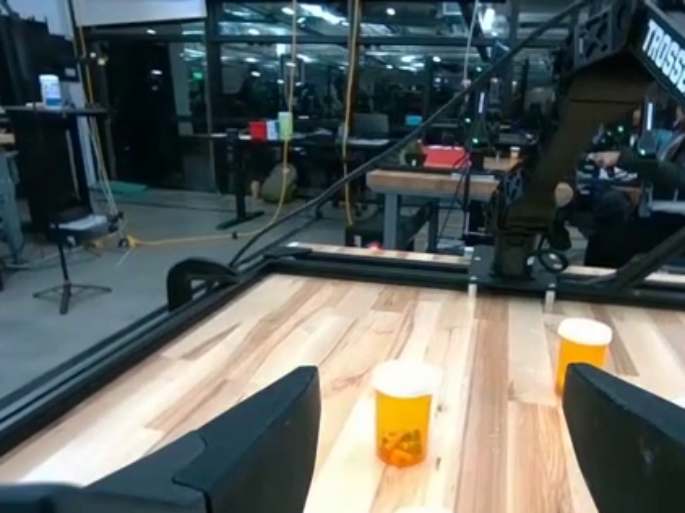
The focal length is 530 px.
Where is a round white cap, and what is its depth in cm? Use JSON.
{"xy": [401, 379], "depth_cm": 37.7}
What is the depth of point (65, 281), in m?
2.932
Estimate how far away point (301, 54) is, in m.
4.007
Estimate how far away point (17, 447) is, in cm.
38.4
